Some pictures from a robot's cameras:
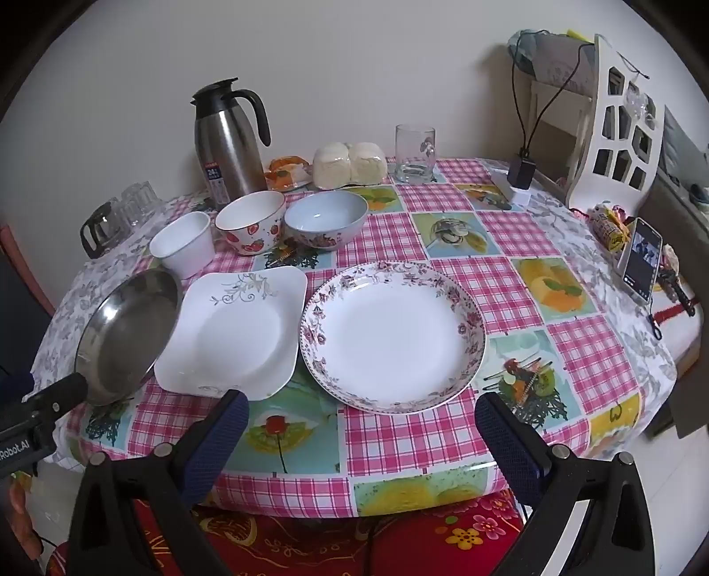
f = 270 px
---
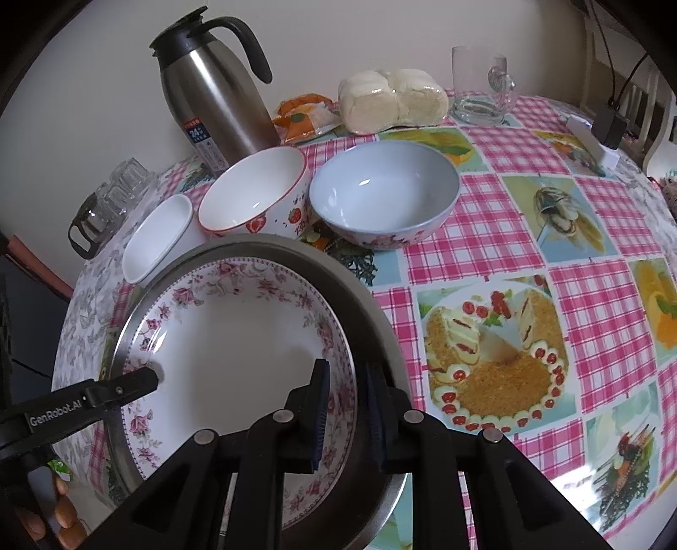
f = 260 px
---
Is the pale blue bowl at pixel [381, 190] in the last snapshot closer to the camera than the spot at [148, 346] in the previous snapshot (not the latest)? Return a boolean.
true
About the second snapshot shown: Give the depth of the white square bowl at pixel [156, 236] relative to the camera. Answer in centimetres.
25.7 cm
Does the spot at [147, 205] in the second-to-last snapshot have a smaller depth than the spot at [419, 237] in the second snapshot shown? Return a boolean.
false
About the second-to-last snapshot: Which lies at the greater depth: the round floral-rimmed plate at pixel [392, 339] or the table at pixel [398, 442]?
the round floral-rimmed plate
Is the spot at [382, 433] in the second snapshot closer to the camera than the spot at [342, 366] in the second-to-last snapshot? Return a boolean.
true
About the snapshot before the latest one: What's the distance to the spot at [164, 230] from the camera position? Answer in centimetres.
35.9 cm
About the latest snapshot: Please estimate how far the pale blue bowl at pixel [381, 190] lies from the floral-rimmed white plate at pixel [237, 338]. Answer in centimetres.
17.1 cm
